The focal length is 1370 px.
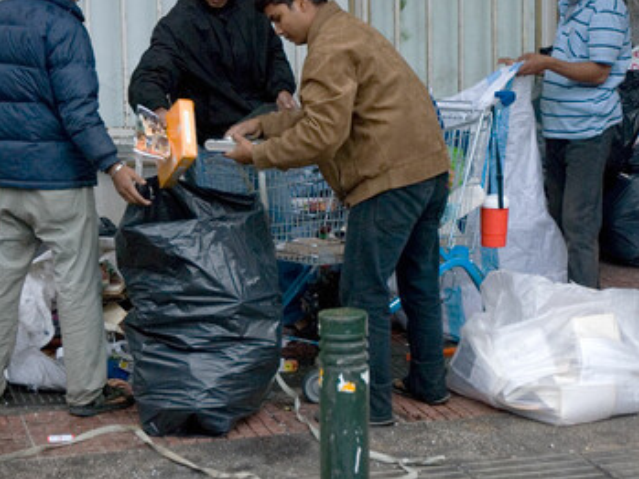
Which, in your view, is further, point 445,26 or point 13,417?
point 445,26

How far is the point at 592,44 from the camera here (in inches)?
261

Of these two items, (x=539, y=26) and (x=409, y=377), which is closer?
(x=409, y=377)

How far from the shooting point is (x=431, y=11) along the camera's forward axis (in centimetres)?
795

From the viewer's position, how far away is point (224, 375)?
5265 mm

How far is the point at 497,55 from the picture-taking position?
809 cm

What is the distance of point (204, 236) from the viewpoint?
5323 millimetres

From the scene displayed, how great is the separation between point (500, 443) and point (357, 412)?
1.98 m

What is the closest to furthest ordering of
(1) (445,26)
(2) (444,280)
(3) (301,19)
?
(3) (301,19)
(2) (444,280)
(1) (445,26)

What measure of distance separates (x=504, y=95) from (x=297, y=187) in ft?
3.28

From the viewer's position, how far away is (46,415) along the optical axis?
559 cm

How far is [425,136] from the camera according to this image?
5.32 meters

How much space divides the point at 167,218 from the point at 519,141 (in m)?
2.25

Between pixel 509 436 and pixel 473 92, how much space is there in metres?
1.88

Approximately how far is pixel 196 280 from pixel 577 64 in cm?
243

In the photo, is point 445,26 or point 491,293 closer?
point 491,293

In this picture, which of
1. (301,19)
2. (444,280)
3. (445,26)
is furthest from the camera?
(445,26)

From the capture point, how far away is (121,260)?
5422mm

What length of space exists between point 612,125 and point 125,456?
3.13 metres

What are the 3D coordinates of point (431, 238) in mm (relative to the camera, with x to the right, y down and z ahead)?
(454, -4, 5575)

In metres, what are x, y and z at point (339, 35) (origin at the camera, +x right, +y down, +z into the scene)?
(0.08, -0.77, 5.13)

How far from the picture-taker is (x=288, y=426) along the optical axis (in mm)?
5446

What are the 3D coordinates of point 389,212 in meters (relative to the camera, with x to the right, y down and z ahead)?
(0.27, -0.10, 5.30)
